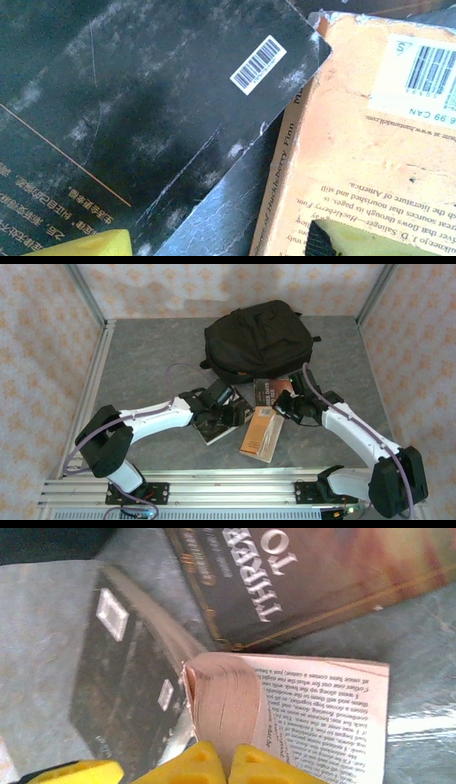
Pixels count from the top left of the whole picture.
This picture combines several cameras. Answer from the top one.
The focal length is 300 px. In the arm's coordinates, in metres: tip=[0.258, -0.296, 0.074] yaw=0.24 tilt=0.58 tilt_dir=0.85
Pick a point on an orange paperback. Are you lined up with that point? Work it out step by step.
Orange paperback: pixel (365, 154)
Spot straight below the gripper: (177, 198)
Gap right in the image ≈ 0.079 m
Gap up in the image ≈ 0.015 m
Image right, in the arm's axes = (cos(yaw), sin(yaw)) = (cos(0.24), sin(0.24)) = (0.971, 0.238)
Image up, in the arm's axes = (-sin(yaw), cos(yaw)) = (-0.238, 0.971)
Move = gap right · image right + gap up · image up = 0.079 · (0.971, 0.238) + 0.015 · (-0.238, 0.971) = (0.073, 0.033) m
Target = tip + move = (0.258, -0.296) + (0.073, 0.033) = (0.331, -0.263) m
Distance to move = √(0.073² + 0.033²) = 0.080 m
Lined up (within 0.02 m)? 0.080 ≥ 0.02, so no
